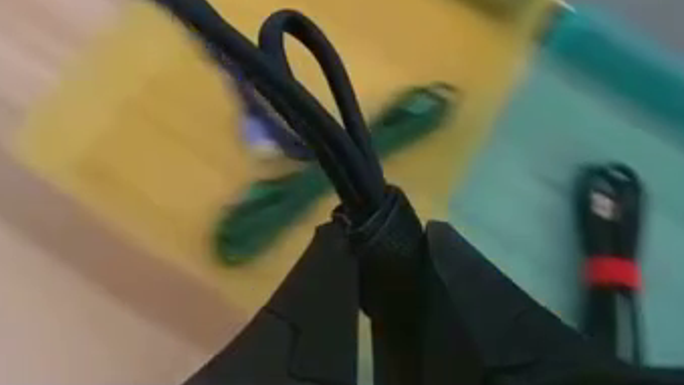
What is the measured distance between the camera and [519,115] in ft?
1.33

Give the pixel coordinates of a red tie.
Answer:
[602, 248]

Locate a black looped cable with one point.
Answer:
(303, 87)

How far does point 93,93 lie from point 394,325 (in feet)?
0.94

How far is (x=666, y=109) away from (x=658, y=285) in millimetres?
104

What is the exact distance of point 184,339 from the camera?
34.1 centimetres

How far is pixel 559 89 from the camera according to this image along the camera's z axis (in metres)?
0.41

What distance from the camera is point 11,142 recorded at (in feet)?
1.17

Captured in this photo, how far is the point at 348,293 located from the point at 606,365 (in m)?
0.03

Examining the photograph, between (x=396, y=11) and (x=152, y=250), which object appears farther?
(x=396, y=11)

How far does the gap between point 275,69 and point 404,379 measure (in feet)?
0.16

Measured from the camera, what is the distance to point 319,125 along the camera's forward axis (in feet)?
0.33

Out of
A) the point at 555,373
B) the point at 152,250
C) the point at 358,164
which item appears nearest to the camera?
the point at 555,373

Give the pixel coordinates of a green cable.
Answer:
(319, 178)

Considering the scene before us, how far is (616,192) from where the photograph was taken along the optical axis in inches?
15.02

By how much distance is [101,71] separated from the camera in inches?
13.06

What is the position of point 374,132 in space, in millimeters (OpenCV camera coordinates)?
(18, -35, 375)

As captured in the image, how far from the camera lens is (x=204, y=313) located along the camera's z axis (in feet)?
1.14

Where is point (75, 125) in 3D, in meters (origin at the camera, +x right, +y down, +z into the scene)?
(-0.141, -0.035, 0.338)

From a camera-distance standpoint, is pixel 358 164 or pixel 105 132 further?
pixel 105 132
